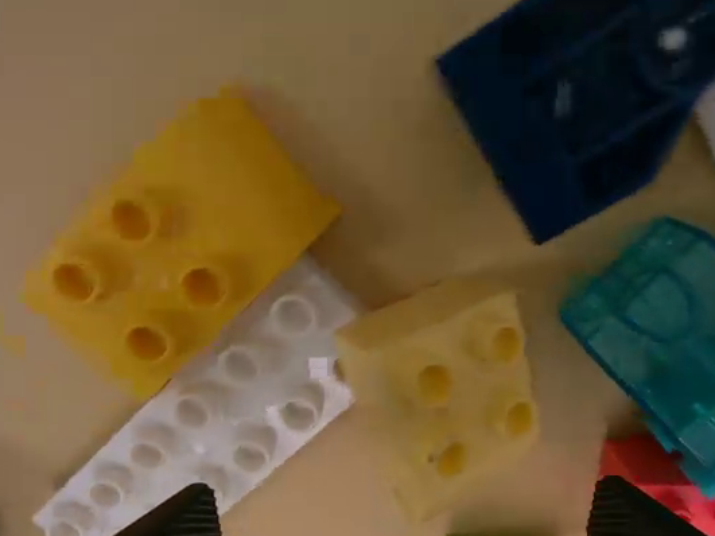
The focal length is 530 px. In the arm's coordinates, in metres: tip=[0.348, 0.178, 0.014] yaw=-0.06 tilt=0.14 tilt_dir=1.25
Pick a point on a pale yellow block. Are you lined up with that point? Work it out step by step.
Pale yellow block: pixel (435, 396)
Where the gripper would land: (403, 471)
Error right in the picture ≈ 0.006 m
Error up in the picture ≈ 0.016 m
Picture right, in the arm's axes = (cos(yaw), sin(yaw)) = (cos(-0.06), sin(-0.06)) = (0.998, -0.060)
Picture up, in the arm's axes = (-sin(yaw), cos(yaw)) = (0.060, 0.998)
Move = error right × picture right + error up × picture up = 0.006 × (0.998, -0.060) + 0.016 × (0.060, 0.998) = (0.007, 0.016) m
Target = tip + move = (0.348, 0.178) + (0.007, 0.016) = (0.355, 0.194) m
Length of the move = √(0.007² + 0.016²) = 0.017 m
Lined up (within 0.02 m)? 0.017 < 0.02, so yes
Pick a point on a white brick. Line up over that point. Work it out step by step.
White brick: pixel (218, 410)
Where the gripper would land: (403, 471)
Error right in the picture ≈ -0.042 m
Error up in the picture ≈ 0.005 m
Picture right, in the arm's axes = (cos(yaw), sin(yaw)) = (cos(-0.06), sin(-0.06)) = (0.998, -0.060)
Picture up, in the arm's axes = (-sin(yaw), cos(yaw)) = (0.060, 0.998)
Move = error right × picture right + error up × picture up = -0.042 × (0.998, -0.060) + 0.005 × (0.060, 0.998) = (-0.042, 0.008) m
Target = tip + move = (0.348, 0.178) + (-0.042, 0.008) = (0.306, 0.186) m
Length of the move = √((-0.042)² + 0.008²) = 0.043 m
Already lined up (within 0.02 m)? 0.043 ≥ 0.02, so no
